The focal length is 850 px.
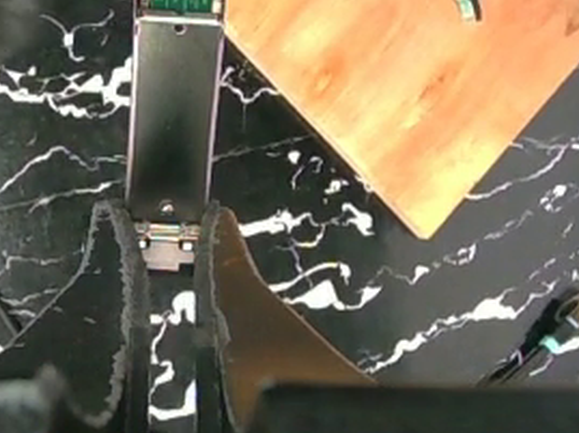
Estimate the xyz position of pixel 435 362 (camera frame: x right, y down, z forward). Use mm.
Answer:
(84, 84, 520)

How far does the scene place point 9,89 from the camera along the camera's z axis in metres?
0.423

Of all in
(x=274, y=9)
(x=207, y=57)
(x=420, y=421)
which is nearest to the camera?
(x=420, y=421)

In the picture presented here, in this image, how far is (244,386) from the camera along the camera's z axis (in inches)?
2.99

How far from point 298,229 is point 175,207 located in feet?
1.136

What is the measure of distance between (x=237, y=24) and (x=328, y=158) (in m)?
0.093

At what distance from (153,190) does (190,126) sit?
1.3 cm

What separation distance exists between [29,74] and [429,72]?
225 mm

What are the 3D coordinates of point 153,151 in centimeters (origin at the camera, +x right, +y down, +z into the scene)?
(-2.1, -1.0, 13.2)

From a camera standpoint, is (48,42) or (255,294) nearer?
(255,294)

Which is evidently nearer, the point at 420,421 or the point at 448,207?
the point at 420,421

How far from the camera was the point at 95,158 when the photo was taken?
44.1cm

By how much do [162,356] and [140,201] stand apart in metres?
0.339

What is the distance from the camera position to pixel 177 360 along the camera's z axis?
0.467m

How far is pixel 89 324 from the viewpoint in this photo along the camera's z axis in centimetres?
9.2

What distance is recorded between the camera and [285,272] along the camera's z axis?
0.483 m

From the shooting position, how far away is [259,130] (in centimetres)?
47.0

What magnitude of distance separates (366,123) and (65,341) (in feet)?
1.320

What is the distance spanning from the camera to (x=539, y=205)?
53.5 cm

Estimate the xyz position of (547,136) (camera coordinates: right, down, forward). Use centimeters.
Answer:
(15.6, -5.0, 53.3)

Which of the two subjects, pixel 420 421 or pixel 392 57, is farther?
pixel 392 57

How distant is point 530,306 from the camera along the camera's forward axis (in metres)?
0.539

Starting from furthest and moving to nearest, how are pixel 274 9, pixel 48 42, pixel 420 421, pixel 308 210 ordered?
1. pixel 308 210
2. pixel 274 9
3. pixel 48 42
4. pixel 420 421
